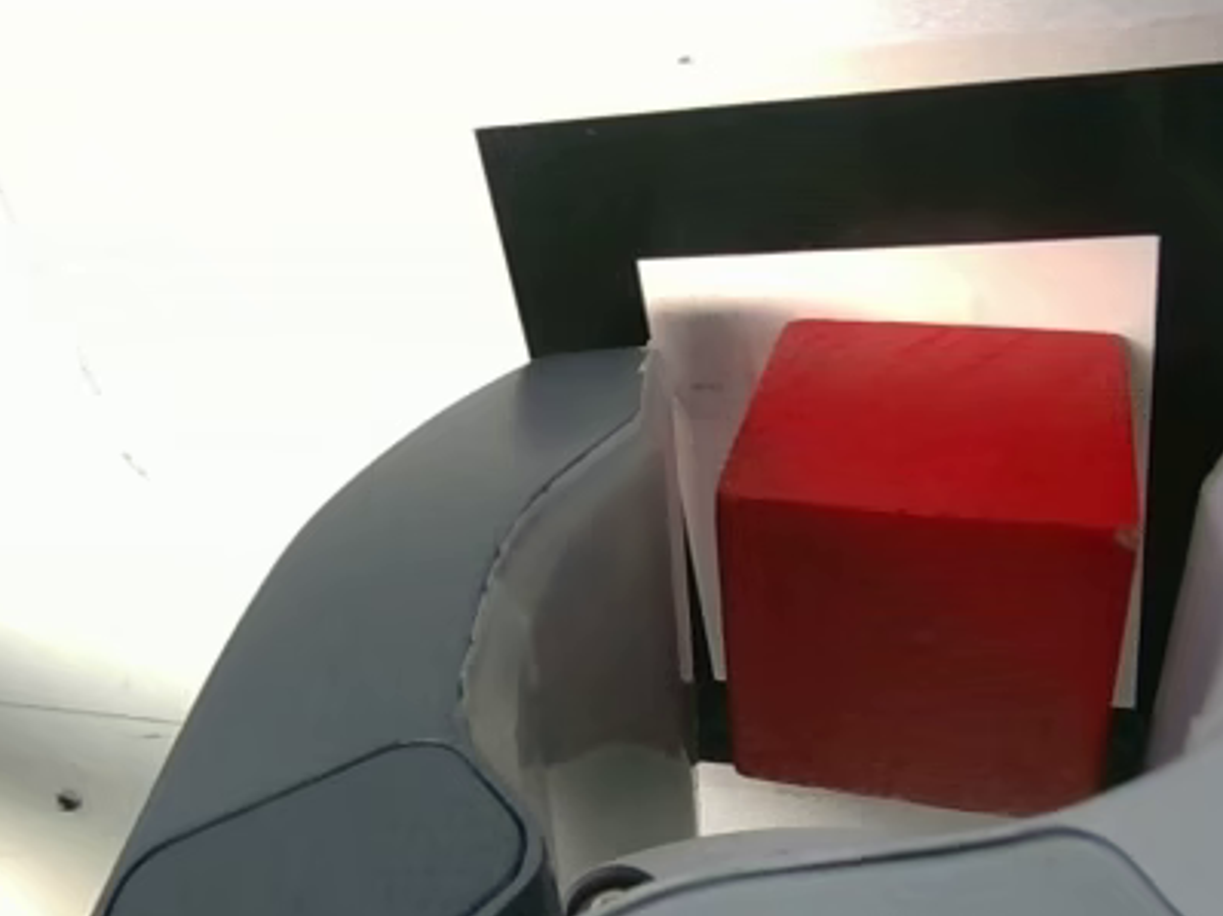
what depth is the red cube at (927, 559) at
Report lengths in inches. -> 4.5
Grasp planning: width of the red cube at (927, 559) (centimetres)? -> 3.9
